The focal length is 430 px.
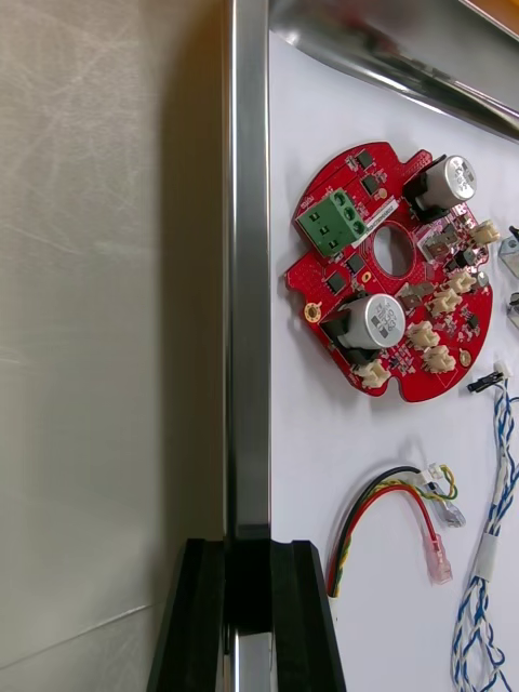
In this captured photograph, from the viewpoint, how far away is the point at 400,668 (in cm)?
17.6

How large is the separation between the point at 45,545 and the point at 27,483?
0.016 meters

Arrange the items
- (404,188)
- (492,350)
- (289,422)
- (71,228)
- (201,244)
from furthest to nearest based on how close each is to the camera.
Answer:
1. (492,350)
2. (404,188)
3. (289,422)
4. (201,244)
5. (71,228)

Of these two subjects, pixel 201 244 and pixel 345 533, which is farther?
pixel 345 533

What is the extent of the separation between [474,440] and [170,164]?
0.179 meters

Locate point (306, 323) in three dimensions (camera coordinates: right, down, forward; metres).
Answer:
(0.019, -0.008, 0.148)

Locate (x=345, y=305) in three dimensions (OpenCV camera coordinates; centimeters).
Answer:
(3.3, -1.4, 14.8)

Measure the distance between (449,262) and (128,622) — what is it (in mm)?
173

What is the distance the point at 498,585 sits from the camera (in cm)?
20.9

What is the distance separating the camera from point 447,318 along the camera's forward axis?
178 mm

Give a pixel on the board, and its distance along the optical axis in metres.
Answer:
(396, 287), 0.164 metres

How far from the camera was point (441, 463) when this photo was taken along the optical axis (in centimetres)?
18.7

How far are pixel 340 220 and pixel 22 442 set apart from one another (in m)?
0.111

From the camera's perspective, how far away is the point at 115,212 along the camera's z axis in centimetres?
10.7

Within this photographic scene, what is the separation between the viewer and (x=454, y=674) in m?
0.193

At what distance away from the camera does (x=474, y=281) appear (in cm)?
18.2

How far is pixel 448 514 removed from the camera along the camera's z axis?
0.612 ft
